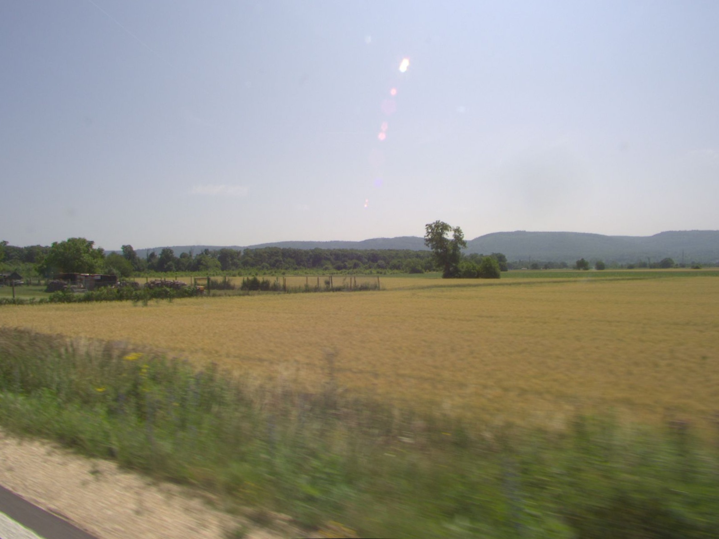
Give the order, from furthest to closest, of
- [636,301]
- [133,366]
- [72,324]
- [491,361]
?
[636,301] → [72,324] → [491,361] → [133,366]

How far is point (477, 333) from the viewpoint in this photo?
14.5m

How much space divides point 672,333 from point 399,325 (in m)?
8.62

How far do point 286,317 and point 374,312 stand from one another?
4.23 m

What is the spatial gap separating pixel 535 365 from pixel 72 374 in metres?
8.69

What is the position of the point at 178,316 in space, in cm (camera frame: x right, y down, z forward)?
(-867, 217, 2072)

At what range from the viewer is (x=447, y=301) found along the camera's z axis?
28591 mm

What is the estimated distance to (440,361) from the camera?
9.80 meters

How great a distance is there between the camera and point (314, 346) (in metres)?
12.1

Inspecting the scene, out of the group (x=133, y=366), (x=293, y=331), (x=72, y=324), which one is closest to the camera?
(x=133, y=366)

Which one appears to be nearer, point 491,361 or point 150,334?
point 491,361

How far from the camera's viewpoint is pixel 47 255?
6798cm

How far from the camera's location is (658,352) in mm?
10656

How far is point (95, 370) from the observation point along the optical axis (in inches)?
245

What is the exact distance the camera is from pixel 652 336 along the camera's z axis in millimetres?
13372

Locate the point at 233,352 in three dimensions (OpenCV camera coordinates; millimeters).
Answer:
(-3135, 1991, 10791)

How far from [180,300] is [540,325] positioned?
24.3 m

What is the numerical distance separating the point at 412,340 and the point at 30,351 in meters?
9.04

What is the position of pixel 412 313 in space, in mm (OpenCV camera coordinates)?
(2642, 2127, 22345)

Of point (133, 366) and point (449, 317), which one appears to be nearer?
point (133, 366)

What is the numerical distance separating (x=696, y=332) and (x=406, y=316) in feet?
33.9

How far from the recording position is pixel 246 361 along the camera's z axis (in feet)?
30.7

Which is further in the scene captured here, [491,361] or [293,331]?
[293,331]
